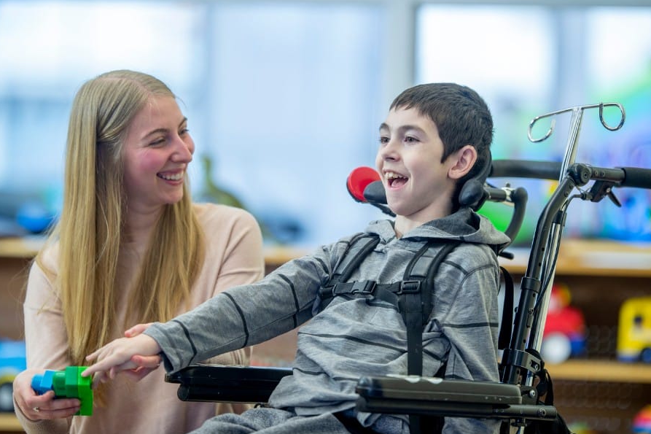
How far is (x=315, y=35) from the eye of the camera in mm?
6371

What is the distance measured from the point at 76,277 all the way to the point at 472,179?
89cm

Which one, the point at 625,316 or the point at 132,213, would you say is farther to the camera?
the point at 625,316

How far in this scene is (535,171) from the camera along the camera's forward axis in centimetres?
318

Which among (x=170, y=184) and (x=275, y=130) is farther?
(x=275, y=130)

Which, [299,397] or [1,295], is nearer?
[299,397]

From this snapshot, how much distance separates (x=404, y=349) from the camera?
257cm

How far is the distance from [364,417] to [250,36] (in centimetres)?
405

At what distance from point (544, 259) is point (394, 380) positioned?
0.69 metres

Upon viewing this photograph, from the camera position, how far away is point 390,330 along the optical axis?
8.46 ft

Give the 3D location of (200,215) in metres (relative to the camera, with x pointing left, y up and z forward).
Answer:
(0.27, 0.00, 3.55)

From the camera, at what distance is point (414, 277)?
2.60 m

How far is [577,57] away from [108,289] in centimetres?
344

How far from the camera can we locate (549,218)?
8.96 ft

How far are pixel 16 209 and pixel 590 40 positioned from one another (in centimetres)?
235

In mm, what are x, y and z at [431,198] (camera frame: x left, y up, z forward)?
(-183, 31, 2787)

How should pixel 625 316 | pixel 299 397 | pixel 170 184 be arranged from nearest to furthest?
1. pixel 299 397
2. pixel 170 184
3. pixel 625 316

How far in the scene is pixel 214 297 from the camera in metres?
2.79

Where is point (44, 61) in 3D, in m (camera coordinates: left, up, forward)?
(1.11, 0.61, 6.37)

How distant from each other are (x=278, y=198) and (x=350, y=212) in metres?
0.29

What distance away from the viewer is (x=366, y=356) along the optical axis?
2.58 m

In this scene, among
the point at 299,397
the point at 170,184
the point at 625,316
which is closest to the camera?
the point at 299,397

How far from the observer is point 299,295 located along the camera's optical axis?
289 cm
